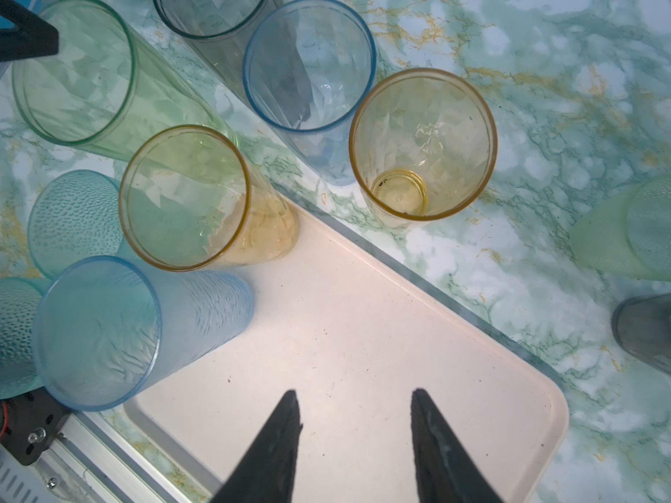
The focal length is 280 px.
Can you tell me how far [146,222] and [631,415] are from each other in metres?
0.435

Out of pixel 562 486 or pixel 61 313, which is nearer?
pixel 61 313

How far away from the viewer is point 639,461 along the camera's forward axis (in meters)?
0.250

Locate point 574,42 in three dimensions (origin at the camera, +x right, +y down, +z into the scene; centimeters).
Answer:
(26.0, -21.2, 29.1)

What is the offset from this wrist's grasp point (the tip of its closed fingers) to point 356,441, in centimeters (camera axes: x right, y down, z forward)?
(1.7, 12.6, 18.6)

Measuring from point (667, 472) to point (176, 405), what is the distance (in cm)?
47.5

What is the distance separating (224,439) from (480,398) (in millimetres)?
260

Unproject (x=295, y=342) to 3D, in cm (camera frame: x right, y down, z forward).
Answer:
(-4.1, 8.8, 29.8)

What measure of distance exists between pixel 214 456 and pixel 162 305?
0.694 feet

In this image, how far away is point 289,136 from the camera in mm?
177

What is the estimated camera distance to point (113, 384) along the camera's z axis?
182 mm

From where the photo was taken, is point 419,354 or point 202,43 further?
point 419,354

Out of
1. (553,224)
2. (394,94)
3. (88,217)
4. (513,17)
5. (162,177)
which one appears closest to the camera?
(394,94)

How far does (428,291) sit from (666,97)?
311mm

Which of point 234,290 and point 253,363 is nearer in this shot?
point 234,290

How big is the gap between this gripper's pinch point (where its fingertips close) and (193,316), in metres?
0.145

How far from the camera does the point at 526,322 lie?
0.894 feet

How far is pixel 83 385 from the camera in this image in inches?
7.10

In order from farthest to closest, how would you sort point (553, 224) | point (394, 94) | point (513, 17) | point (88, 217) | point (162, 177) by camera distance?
point (513, 17) → point (553, 224) → point (88, 217) → point (162, 177) → point (394, 94)

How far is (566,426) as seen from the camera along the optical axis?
0.811ft

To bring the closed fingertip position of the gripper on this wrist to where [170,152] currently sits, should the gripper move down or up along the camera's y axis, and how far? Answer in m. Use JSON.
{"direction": "up", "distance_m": 0.109}

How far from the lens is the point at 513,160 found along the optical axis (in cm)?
28.8

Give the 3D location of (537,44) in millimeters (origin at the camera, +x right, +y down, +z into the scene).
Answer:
(222, -212, 296)

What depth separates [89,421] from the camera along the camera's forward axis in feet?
1.055

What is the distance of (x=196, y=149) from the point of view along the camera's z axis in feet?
0.611

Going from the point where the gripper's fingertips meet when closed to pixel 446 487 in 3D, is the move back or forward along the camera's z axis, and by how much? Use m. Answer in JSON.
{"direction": "back", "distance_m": 0.033}

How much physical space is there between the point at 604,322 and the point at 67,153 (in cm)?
61.8
